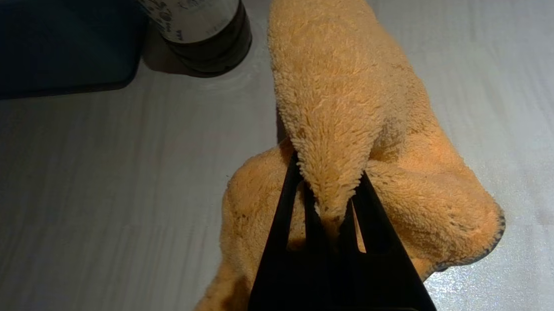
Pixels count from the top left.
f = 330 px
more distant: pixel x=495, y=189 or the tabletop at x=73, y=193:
tabletop at x=73, y=193
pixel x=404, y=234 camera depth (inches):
5.1
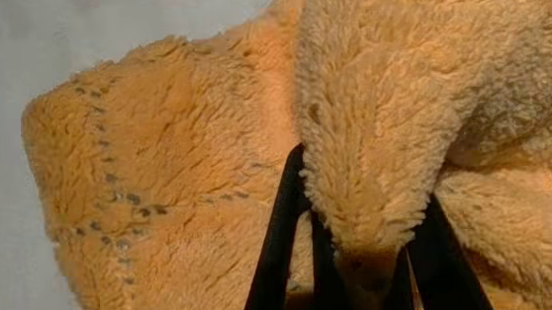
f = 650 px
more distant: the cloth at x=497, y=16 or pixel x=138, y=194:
pixel x=138, y=194
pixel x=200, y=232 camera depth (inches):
5.2
